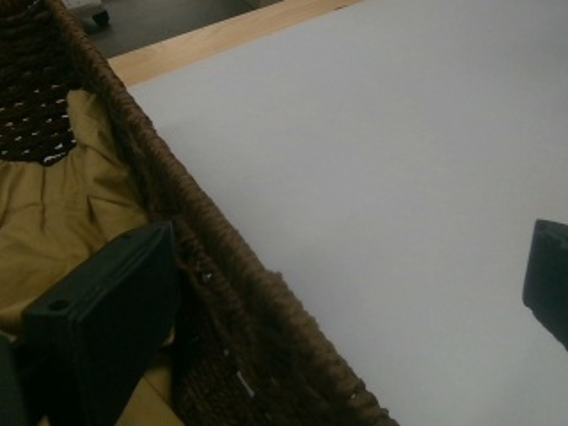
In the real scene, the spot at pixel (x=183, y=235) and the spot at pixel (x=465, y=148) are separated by 256 mm, point to point.
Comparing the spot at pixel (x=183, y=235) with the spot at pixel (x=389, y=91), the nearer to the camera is the spot at pixel (x=183, y=235).
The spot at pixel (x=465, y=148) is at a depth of 318 mm.
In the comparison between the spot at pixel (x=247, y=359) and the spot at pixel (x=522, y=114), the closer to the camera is the spot at pixel (x=247, y=359).
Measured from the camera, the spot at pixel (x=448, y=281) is 240 mm away.
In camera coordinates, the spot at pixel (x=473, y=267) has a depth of 246 mm.
